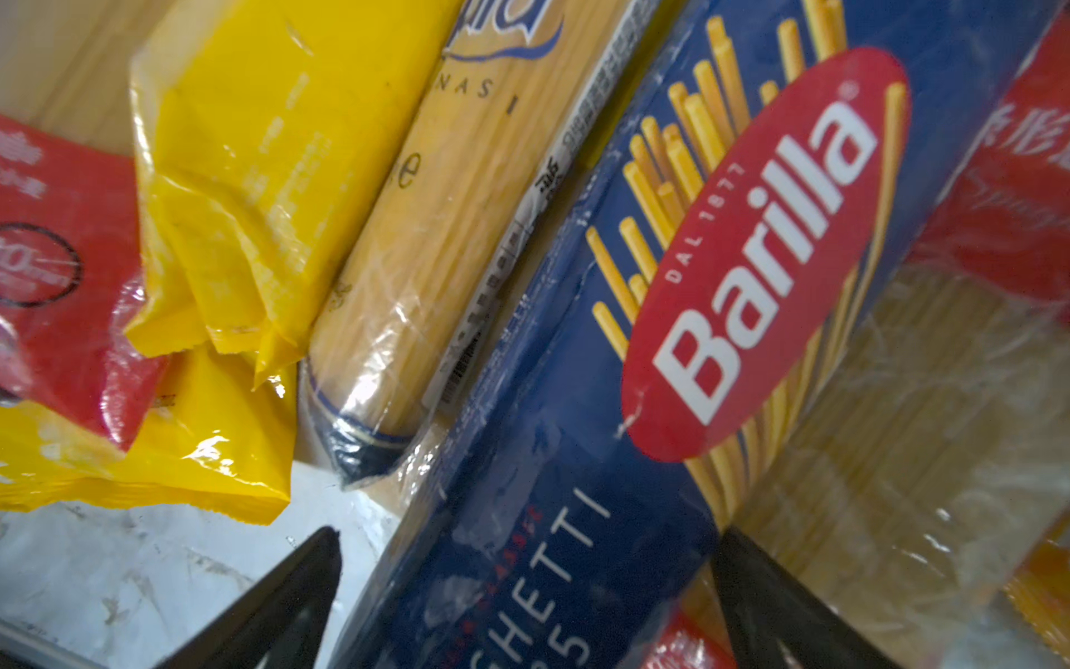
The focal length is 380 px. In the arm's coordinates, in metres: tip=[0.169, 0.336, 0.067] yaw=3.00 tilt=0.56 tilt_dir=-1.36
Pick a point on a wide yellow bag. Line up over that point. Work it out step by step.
Wide yellow bag: at (276, 91)
Spot straight below the gripper: (523, 547)
Error right in the image: about -0.062 m
Error up in the image: about 0.109 m
Image right, in the arm's axes = (cos(yaw), sin(yaw)) = (cos(3.00), sin(3.00)) = (-0.990, 0.141)
Image up, in the arm's axes = (-sin(yaw), cos(yaw)) = (-0.141, -0.990)
Move = error right * image right + error up * image up = -0.062 * (-0.990, 0.141) + 0.109 * (-0.141, -0.990) = (0.046, -0.117) m
Goal = tip + move = (0.169, 0.336) + (0.046, -0.117) = (0.215, 0.219) m
Length of the move = sqrt(0.046^2 + (-0.117)^2) = 0.126 m
Lined up to begin with (within 0.02 m)? 0.126 >= 0.02, so no
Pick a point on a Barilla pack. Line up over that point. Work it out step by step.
Barilla pack: at (800, 126)
Spot straight below the gripper: (523, 547)
Error right in the image: about 0.058 m
Error up in the image: about 0.085 m
Image right, in the arm's axes = (cos(yaw), sin(yaw)) = (cos(3.00), sin(3.00)) = (-0.990, 0.141)
Image up, in the arm's axes = (-sin(yaw), cos(yaw)) = (-0.141, -0.990)
Move = error right * image right + error up * image up = 0.058 * (-0.990, 0.141) + 0.085 * (-0.141, -0.990) = (-0.069, -0.076) m
Goal = tip + move = (0.169, 0.336) + (-0.069, -0.076) = (0.100, 0.260) m
Length of the move = sqrt((-0.069)^2 + (-0.076)^2) = 0.103 m
Lined up to begin with (within 0.02 m)? 0.103 >= 0.02, so no
